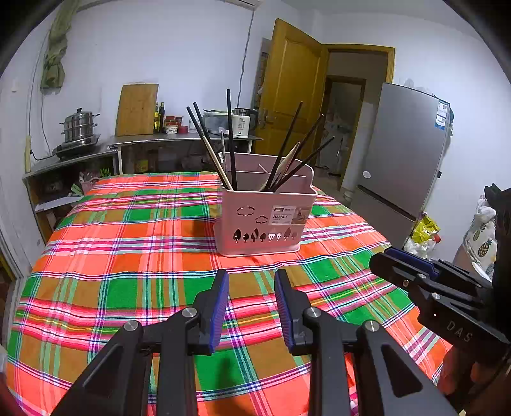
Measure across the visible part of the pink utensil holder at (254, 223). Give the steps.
Real span: about 14.4 cm
Edge pixels: (218, 202), (310, 212)
Span in pixels = sqrt((310 - 218)^2 + (212 - 202)^2) = 93 px
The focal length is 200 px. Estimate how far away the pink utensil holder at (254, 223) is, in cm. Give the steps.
Depth = focal length * real span / span in pixels = 200 * 14.4 / 93 = 31.0 cm
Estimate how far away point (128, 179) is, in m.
0.519
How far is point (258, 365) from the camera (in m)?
0.166
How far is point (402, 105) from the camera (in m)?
0.775
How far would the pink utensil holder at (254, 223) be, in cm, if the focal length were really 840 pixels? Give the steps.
Depth = focal length * real span / span in pixels = 840 * 14.4 / 93 = 130.1 cm
